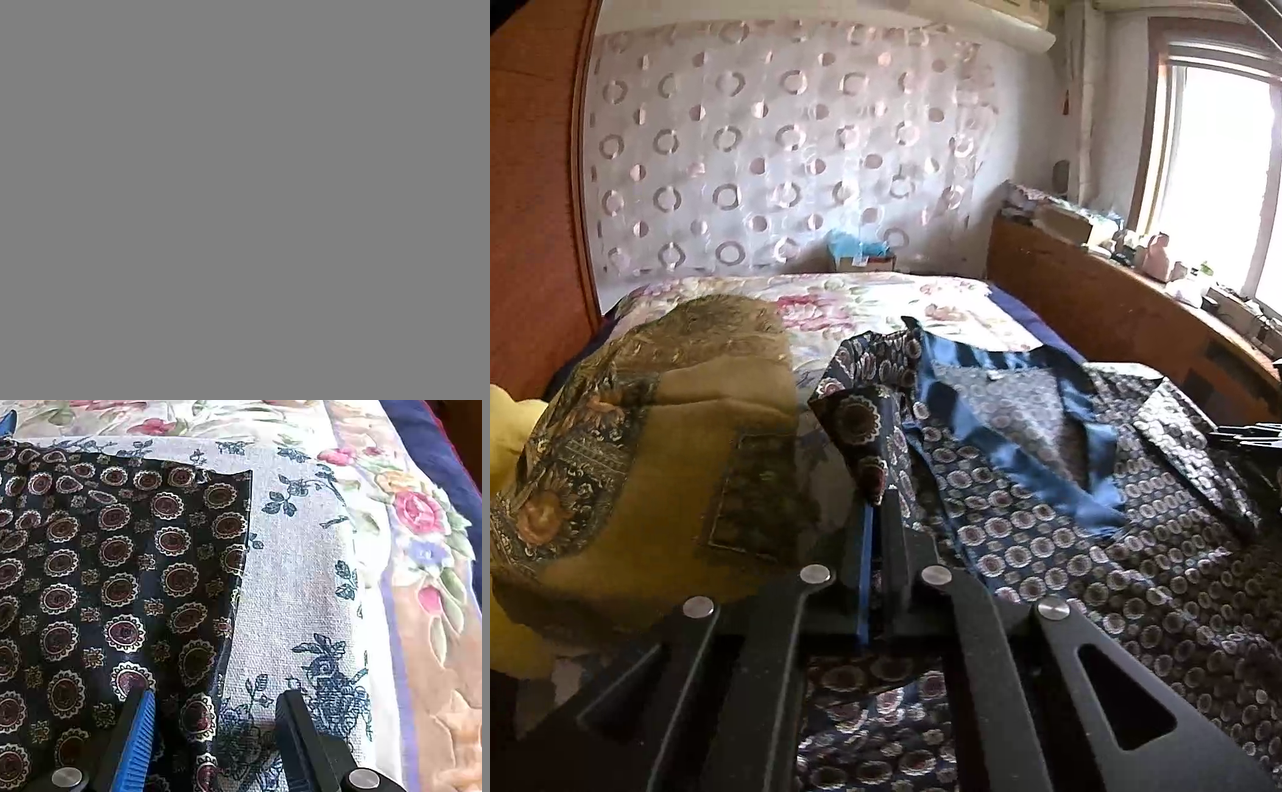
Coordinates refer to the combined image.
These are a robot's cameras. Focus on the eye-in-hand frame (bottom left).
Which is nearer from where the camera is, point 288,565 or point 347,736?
point 347,736

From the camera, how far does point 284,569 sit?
175 mm

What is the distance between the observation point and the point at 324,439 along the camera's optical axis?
2.429 ft

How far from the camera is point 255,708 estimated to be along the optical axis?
0.135m

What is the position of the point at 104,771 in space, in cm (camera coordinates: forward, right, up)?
(7.9, -2.9, -3.8)

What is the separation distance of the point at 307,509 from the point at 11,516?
0.508ft

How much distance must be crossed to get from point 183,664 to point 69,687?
4.2cm

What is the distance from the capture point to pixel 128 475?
204mm

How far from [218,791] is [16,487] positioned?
194 millimetres

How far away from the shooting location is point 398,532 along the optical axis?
0.597 meters

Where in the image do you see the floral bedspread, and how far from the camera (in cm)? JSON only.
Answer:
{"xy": [284, 426], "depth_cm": 76.4}

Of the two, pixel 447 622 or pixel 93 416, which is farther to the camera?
pixel 93 416

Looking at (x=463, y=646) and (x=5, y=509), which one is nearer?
(x=5, y=509)

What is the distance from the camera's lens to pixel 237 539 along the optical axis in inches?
6.94

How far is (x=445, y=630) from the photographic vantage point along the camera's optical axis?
0.503 m

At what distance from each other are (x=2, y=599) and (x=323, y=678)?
13.5 centimetres

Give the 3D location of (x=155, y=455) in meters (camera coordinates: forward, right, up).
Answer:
(0.222, -0.048, 0.080)

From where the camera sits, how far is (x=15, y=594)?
158 mm
